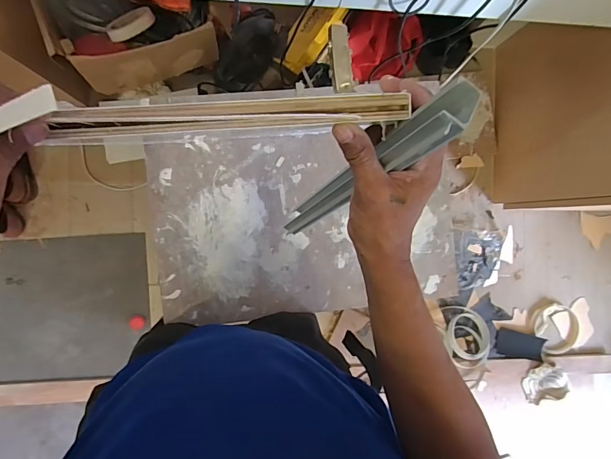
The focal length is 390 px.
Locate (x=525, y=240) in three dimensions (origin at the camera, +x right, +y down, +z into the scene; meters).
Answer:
(0.782, 0.038, 1.402)

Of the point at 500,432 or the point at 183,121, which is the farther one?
the point at 500,432

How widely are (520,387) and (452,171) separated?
798mm

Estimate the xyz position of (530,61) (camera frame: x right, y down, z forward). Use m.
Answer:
(0.688, -0.512, 1.203)

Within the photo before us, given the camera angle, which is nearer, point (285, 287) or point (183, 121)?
point (183, 121)

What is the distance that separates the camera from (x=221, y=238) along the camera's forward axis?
766 millimetres

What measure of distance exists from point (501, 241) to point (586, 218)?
34.9cm

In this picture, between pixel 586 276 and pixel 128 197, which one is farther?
pixel 586 276

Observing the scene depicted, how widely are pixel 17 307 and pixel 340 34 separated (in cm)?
134.5

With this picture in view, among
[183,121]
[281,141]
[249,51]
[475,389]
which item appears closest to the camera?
[183,121]

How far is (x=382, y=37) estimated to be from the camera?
1258 millimetres

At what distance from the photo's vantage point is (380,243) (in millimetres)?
329

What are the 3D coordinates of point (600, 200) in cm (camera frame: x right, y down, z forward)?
(74.7, -7.2, 99.9)

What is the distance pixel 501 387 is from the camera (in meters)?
1.393

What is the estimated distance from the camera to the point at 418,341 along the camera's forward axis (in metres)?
0.347

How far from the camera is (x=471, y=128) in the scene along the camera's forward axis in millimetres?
1423

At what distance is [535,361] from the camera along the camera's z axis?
1.383 meters

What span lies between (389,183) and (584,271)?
1481 millimetres

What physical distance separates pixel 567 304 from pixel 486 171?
0.575 m

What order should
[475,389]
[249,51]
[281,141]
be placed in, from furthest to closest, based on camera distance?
1. [475,389]
2. [249,51]
3. [281,141]

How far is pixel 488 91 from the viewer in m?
1.382

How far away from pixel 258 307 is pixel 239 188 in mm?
236

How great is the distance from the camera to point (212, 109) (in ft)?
0.965
